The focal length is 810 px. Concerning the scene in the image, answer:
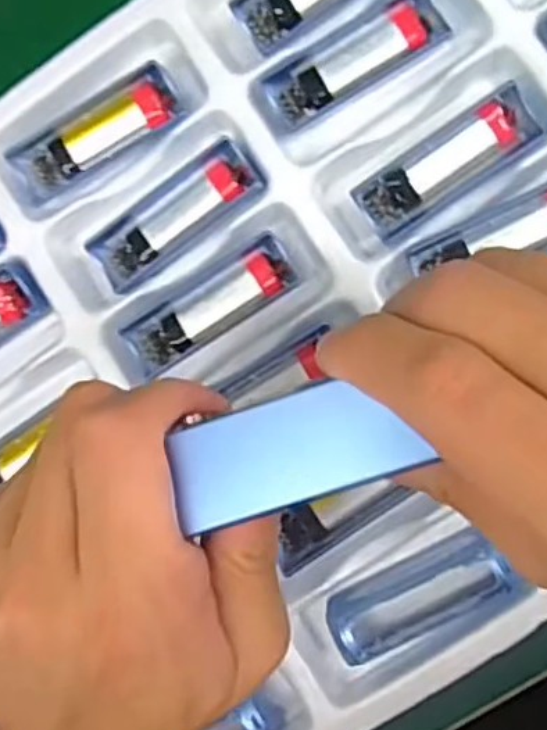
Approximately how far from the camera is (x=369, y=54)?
0.332 meters

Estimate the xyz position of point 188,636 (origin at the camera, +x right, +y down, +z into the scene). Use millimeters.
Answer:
(-19, 60, 189)

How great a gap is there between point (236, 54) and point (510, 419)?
0.878 feet

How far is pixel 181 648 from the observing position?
189 mm

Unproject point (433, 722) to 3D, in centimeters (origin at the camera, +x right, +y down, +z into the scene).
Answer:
(7.0, 15.3, 35.9)

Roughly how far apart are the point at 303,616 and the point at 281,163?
197mm

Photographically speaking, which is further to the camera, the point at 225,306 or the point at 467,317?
the point at 225,306

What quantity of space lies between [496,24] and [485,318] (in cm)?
21.2

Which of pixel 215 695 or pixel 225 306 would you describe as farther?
pixel 225 306

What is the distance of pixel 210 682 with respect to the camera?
0.200 m

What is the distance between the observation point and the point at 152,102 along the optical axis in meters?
0.352

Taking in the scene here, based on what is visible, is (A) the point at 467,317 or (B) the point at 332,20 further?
(B) the point at 332,20

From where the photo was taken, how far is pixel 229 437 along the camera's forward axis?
0.189 m

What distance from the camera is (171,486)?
186 millimetres

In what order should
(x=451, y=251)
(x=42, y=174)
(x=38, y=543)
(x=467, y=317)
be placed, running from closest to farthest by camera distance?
(x=467, y=317) → (x=38, y=543) → (x=451, y=251) → (x=42, y=174)

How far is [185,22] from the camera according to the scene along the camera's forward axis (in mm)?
347

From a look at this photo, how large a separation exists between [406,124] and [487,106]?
1.44 inches

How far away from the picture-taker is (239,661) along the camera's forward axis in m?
0.205

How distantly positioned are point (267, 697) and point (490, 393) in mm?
262

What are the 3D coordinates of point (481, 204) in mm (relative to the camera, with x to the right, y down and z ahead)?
(86, -66, 328)

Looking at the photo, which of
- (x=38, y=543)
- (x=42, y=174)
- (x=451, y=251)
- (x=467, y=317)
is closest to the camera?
(x=467, y=317)

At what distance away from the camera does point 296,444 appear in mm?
187

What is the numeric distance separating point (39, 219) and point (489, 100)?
20.3cm
